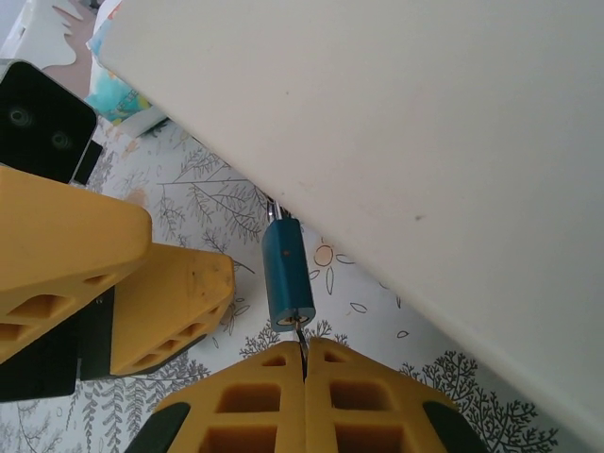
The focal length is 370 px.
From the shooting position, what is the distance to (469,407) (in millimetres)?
105

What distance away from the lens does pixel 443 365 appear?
0.112 metres

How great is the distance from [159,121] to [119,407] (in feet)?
0.668

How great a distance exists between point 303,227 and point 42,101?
12.4cm

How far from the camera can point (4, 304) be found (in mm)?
82

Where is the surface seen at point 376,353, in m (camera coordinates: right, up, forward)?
(0.025, -0.044, 0.127)

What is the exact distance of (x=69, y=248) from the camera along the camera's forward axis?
88mm

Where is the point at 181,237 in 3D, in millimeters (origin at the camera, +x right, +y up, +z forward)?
(-75, -7, 230)

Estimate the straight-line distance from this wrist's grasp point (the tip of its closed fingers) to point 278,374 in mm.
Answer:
20

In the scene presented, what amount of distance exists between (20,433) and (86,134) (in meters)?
0.262

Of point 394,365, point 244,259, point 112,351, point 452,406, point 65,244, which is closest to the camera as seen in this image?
point 452,406

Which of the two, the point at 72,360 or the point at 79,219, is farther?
the point at 72,360

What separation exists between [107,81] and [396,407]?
29.6 centimetres

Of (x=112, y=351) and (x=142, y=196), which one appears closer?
(x=112, y=351)

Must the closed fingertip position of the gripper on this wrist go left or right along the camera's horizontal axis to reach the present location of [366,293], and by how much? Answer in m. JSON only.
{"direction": "right", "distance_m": 0.023}

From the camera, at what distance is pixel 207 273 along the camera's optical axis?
0.145 metres

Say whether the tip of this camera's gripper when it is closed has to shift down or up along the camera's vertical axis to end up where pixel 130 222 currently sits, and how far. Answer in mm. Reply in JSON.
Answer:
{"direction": "up", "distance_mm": 35}

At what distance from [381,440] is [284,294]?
3.9 centimetres

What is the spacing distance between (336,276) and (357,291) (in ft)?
0.038

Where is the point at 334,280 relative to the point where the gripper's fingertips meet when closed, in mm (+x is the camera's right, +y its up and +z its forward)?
(12, 12, 54)

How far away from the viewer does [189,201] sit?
0.781 ft

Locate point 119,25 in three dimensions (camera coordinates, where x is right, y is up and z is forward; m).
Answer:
(-0.071, 0.078, 0.142)

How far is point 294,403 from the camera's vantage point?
0.212 ft

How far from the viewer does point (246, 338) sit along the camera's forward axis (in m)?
0.168

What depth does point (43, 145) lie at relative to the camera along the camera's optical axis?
0.160 meters

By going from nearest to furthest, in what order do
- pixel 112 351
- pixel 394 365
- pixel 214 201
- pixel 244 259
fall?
pixel 394 365 → pixel 112 351 → pixel 244 259 → pixel 214 201

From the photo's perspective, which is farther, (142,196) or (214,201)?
(142,196)
